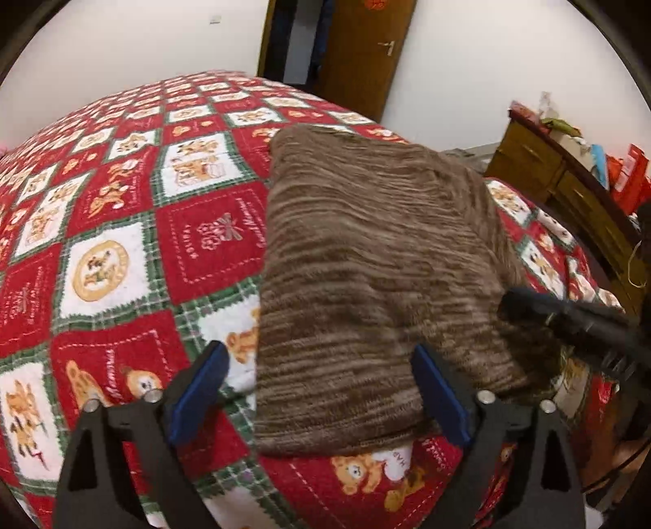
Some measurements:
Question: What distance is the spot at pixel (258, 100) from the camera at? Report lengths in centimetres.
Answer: ~39.4 cm

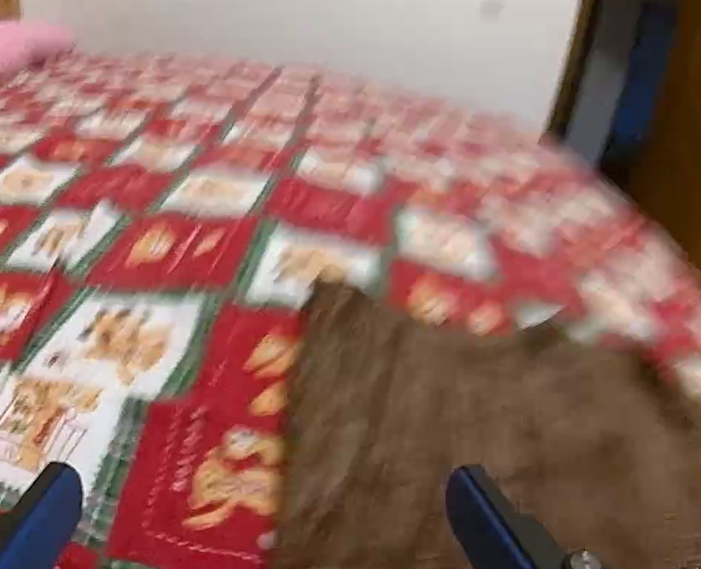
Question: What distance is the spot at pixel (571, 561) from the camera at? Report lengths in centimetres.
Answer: ~6.9 cm

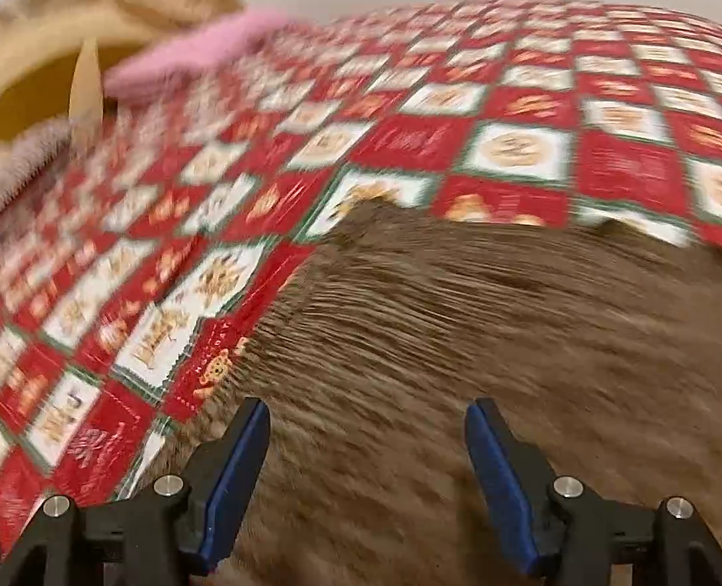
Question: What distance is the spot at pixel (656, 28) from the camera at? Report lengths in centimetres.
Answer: ~49.3 cm

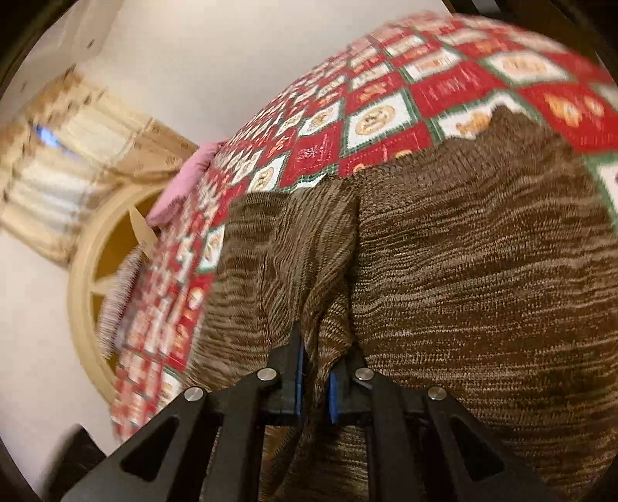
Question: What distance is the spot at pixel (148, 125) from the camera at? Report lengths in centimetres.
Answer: ~140.4 cm

